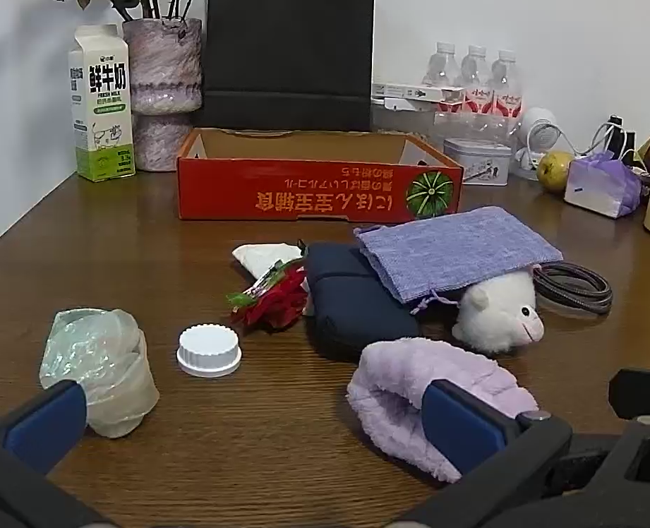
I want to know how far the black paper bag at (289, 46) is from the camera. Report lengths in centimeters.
73.9 centimeters

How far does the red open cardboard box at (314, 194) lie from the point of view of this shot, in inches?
22.9 inches

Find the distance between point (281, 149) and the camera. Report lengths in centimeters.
77.7 centimeters

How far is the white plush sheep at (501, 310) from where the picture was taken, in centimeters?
34.3 centimeters

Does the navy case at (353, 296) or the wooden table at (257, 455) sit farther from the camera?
the navy case

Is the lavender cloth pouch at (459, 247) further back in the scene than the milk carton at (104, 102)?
no

